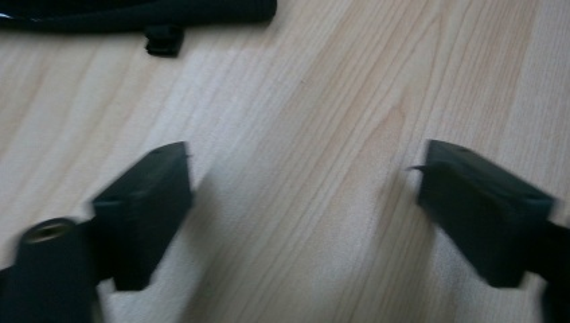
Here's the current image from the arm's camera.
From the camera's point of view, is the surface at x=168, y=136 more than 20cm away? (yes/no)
No
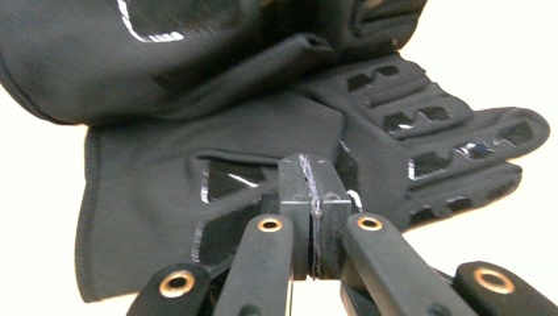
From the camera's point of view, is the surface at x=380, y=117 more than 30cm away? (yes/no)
No
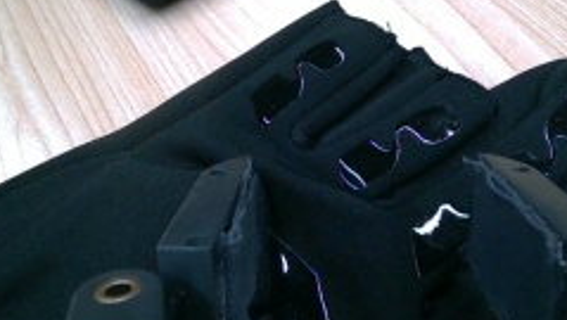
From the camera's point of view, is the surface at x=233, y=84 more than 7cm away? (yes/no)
Yes
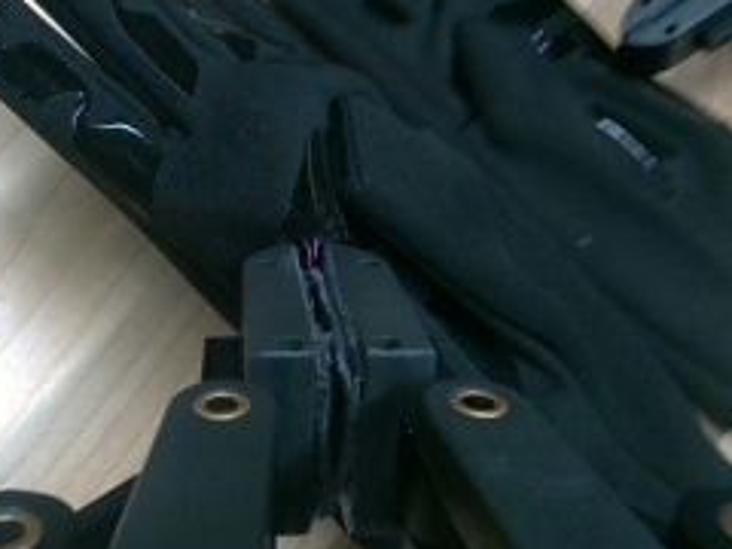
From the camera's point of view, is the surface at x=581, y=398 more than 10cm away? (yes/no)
Yes
